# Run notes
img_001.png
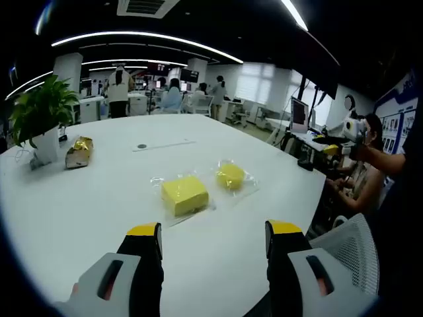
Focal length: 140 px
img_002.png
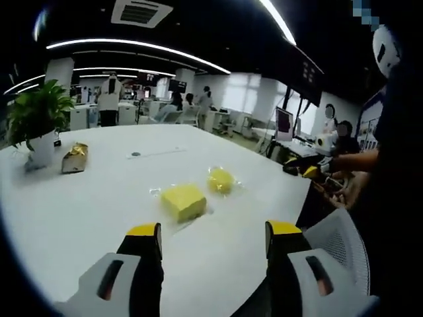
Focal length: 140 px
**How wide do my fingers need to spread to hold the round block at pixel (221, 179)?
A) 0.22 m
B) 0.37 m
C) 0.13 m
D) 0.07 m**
D)

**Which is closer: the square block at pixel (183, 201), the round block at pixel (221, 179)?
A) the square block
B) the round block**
A)

